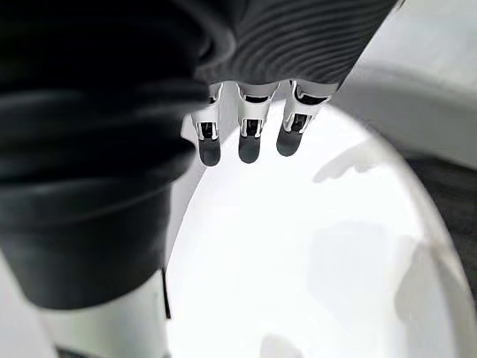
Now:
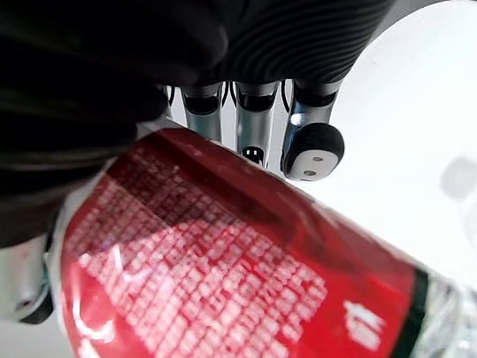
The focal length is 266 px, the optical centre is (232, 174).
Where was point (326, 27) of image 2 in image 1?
on the gripper
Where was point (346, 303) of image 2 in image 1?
out of view
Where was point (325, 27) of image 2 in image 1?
on the gripper
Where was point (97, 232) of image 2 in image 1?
out of view
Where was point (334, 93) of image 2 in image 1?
on the gripper
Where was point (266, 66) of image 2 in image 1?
on the gripper
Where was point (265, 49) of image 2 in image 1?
on the gripper
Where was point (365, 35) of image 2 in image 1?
on the gripper
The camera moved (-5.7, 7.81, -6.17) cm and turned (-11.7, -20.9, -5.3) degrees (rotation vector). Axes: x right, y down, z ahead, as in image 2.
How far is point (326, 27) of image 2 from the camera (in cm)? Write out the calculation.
Match in image 1: it moves with the camera, so can't triangulate
Depth ≈ 6.1 cm
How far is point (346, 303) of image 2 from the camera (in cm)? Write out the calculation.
Match in image 1: out of view, so can't triangulate
Depth ≈ 5.9 cm
